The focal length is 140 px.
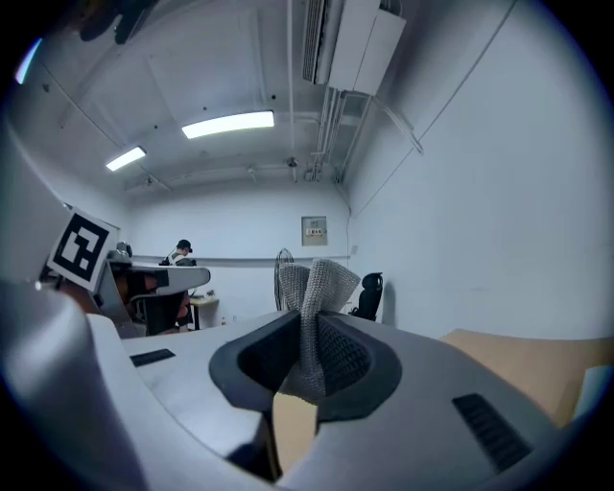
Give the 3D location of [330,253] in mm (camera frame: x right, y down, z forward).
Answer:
(393, 243, 2489)

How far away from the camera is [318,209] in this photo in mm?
2670

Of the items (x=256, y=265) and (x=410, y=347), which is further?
(x=256, y=265)

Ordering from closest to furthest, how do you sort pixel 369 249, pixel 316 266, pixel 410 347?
pixel 410 347 < pixel 316 266 < pixel 369 249

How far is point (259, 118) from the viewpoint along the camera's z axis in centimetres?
131.2

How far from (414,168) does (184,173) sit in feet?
12.147

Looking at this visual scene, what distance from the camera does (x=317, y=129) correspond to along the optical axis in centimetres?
193.1

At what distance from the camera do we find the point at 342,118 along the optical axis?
163.9 centimetres

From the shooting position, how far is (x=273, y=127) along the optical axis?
183.7 centimetres

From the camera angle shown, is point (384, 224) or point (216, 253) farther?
point (216, 253)

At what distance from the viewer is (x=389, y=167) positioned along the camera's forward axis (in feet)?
4.454

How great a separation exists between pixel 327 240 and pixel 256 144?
2.057m

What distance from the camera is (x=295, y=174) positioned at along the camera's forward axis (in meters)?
2.558

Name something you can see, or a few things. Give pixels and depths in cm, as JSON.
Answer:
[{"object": "grey knitted cloth", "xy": [312, 287], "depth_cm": 10.2}]

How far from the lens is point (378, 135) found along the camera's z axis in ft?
4.786

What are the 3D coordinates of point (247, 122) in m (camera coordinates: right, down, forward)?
(-0.698, -1.351, 1.333)

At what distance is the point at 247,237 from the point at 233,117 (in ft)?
6.102

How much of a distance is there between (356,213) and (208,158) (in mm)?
2900
